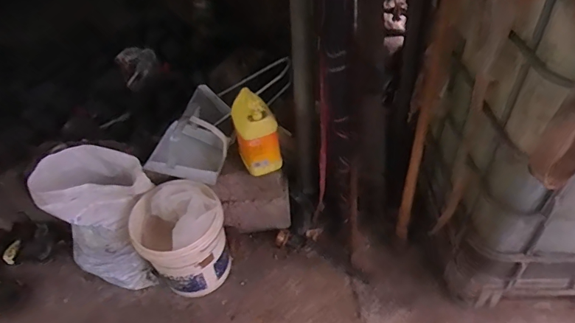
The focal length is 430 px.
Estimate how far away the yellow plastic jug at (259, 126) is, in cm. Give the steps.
Edge pixels: (245, 87), (264, 175)
Real size ≈ 32.6 cm
Apparent size = √((264 − 245)² + (175 − 87)²) = 90 px
Depth = focal length × real size / apparent size = 430 × 32.6 / 90 = 155.8 cm
